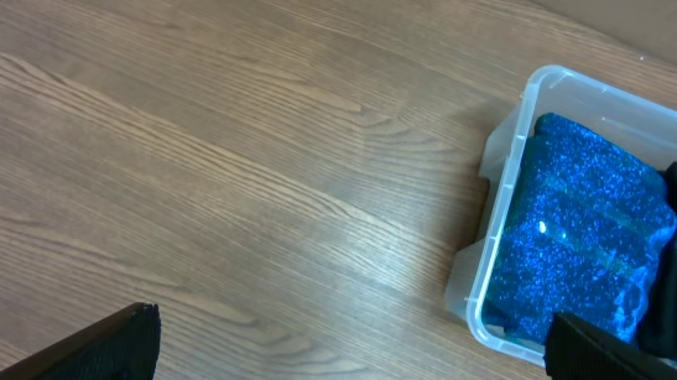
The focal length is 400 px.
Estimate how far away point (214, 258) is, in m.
0.454
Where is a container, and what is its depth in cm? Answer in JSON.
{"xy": [661, 135], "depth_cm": 42.4}
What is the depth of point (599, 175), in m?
0.383
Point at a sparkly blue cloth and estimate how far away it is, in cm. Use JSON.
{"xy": [589, 228], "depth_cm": 36.9}
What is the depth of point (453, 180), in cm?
50.1
